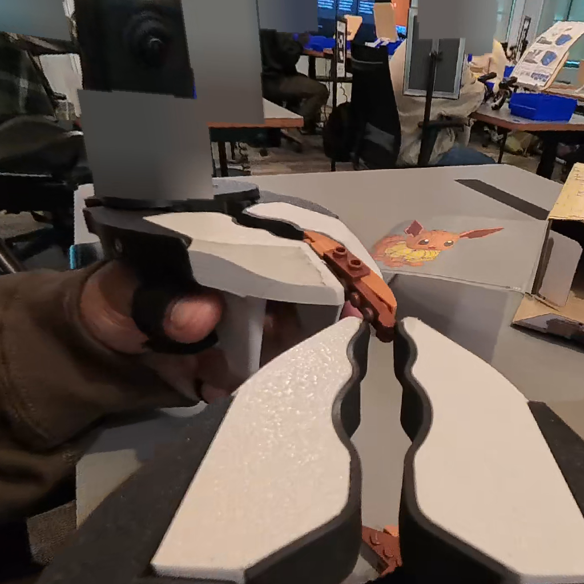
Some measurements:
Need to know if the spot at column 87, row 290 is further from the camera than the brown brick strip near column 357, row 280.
yes
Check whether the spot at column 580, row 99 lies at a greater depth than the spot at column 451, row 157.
yes
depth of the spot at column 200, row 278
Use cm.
17.1 cm
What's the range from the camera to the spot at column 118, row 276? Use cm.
21.3 cm
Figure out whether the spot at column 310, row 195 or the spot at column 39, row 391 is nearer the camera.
the spot at column 39, row 391
